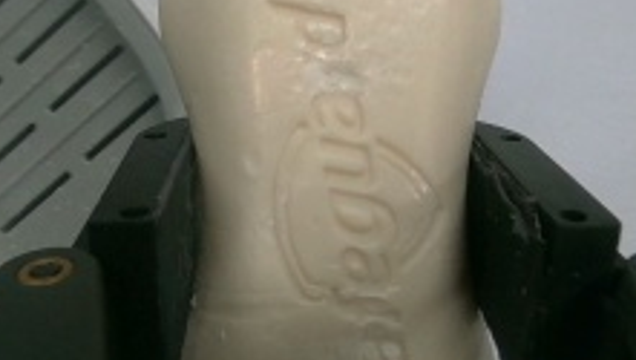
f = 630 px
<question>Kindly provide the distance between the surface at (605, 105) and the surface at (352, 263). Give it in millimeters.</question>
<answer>168 mm.</answer>
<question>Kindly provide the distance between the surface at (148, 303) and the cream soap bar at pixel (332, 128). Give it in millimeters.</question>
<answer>30 mm.</answer>
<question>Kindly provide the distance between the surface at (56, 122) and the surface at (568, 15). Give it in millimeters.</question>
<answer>168 mm.</answer>
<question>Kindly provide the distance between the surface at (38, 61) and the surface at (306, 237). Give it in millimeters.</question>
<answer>117 mm.</answer>
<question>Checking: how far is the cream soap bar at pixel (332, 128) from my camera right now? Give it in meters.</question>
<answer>0.076 m.</answer>
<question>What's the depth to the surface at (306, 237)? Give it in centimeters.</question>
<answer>7.6 cm.</answer>
